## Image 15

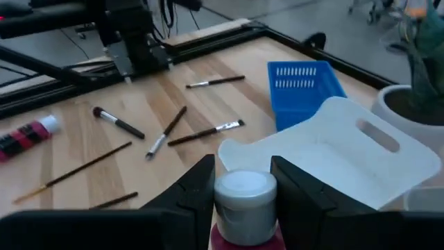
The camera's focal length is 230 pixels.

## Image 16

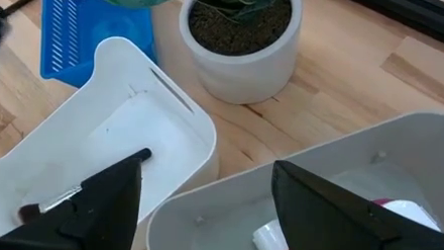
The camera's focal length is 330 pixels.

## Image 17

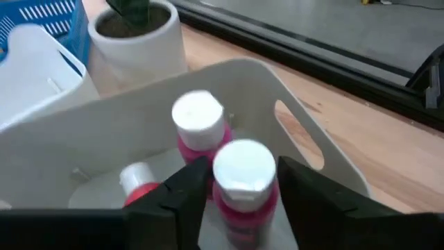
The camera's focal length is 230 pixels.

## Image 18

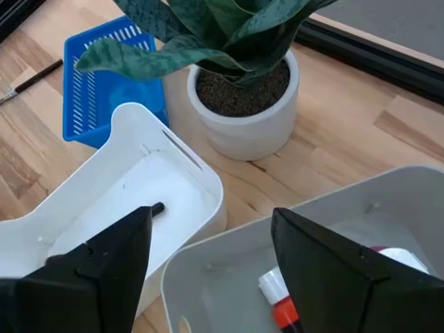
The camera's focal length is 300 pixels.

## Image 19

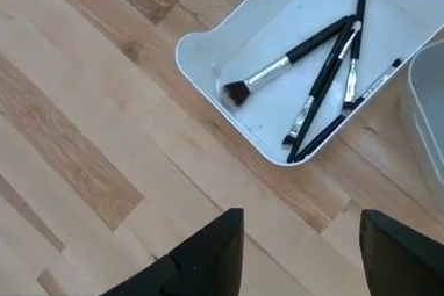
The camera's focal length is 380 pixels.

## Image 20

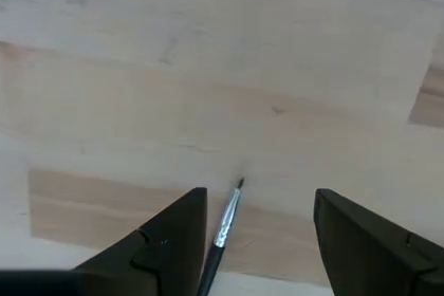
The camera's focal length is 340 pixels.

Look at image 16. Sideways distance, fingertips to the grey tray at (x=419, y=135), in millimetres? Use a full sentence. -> The left-right offset of the grey tray at (x=419, y=135) with respect to the end effector is 142 millimetres right.
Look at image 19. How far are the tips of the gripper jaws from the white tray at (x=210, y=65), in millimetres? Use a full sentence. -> From the fingertips, the distance to the white tray at (x=210, y=65) comes to 265 millimetres.
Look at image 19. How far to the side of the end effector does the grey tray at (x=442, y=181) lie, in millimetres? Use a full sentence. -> The lateral move that lines the hand up with the grey tray at (x=442, y=181) is 119 millimetres right.
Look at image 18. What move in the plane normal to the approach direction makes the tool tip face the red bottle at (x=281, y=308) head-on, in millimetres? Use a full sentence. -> The gripper is lined up with the red bottle at (x=281, y=308) once it moves 60 millimetres right and 117 millimetres down.
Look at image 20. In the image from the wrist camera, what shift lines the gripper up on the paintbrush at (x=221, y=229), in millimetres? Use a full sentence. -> To face the paintbrush at (x=221, y=229) head-on, the hand should translate 14 millimetres left and 36 millimetres down.
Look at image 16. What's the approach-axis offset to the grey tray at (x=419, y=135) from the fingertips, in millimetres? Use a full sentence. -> The forward distance from the fingertips along the gripper's pointing direction to the grey tray at (x=419, y=135) is 92 millimetres.
